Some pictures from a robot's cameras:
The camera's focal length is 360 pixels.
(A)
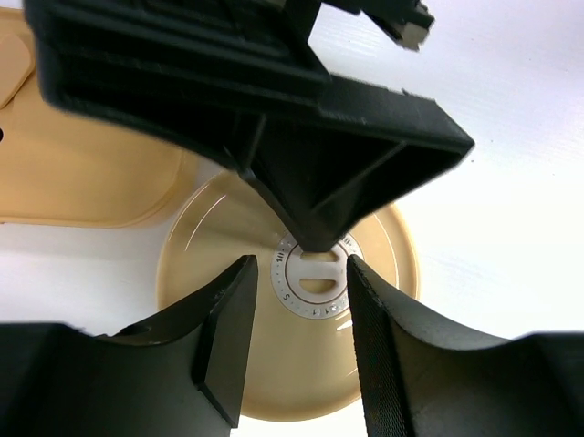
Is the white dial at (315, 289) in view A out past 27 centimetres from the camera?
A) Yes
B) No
B
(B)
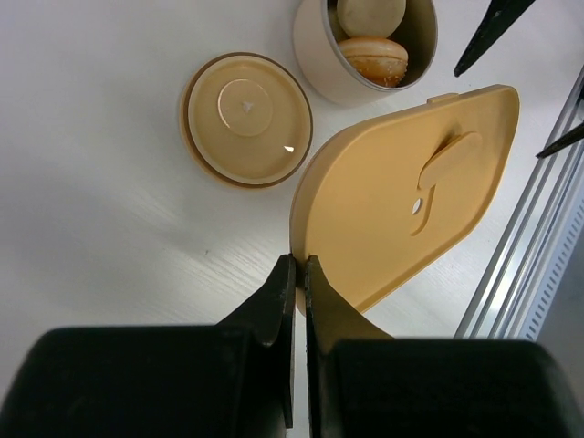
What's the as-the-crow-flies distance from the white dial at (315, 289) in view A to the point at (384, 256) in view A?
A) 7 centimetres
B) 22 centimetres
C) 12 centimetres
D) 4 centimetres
D
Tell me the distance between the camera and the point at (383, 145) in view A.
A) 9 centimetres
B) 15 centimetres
A
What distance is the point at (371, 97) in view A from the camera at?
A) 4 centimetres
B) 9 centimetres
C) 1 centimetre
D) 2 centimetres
B
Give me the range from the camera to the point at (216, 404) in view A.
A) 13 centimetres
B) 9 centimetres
B
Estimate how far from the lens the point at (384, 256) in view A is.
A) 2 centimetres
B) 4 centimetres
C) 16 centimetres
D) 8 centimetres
C
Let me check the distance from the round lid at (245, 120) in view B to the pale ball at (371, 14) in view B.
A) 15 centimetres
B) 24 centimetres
A
